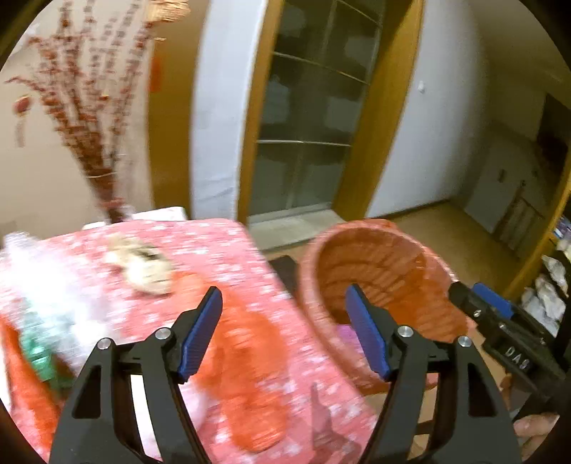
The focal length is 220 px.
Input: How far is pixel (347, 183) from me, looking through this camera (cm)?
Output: It's 162.3 cm away.
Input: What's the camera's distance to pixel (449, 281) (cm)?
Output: Approximately 29.3 cm.
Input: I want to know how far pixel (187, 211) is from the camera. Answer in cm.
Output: About 84.1 cm from the camera.
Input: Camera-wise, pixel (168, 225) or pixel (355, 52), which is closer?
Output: Closer: pixel (168, 225)
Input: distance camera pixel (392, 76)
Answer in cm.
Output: 103.4 cm, roughly.
